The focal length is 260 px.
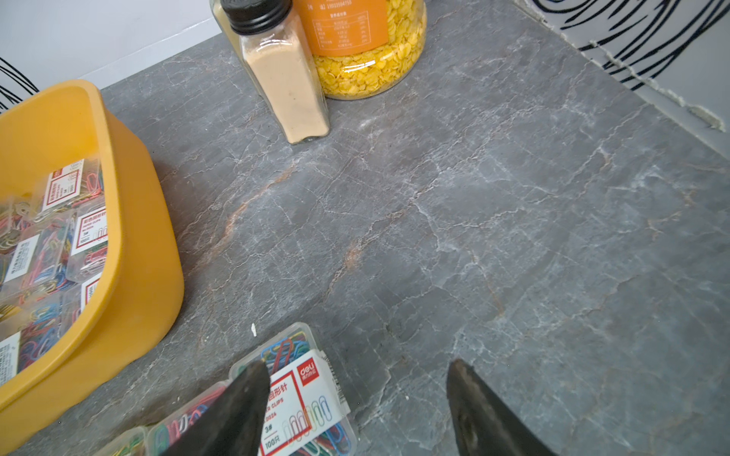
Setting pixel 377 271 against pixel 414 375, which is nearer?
pixel 414 375

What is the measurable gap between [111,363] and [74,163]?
0.670ft

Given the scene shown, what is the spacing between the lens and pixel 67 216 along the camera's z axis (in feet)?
0.734

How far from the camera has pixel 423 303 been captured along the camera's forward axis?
16.8 cm

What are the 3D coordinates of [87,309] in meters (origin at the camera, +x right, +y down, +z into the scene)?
(-0.133, 0.038, 0.126)

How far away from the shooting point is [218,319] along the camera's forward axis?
7.47 inches

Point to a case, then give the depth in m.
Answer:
(312, 394), 0.135 m

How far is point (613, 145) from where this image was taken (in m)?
0.187

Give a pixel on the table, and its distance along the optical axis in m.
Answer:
(513, 236), 0.175 m

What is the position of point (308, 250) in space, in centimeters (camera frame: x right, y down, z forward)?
(-3.8, 1.7, 19.8)

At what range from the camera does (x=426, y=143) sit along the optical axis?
218mm

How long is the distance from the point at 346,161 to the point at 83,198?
0.240 meters

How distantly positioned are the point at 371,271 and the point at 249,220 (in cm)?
11.5

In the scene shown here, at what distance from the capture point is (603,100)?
203mm

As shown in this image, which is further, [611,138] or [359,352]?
[611,138]

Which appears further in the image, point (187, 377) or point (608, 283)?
point (187, 377)

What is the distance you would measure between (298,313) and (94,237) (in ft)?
0.586

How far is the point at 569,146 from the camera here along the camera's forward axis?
19.3 centimetres

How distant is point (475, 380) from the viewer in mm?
80
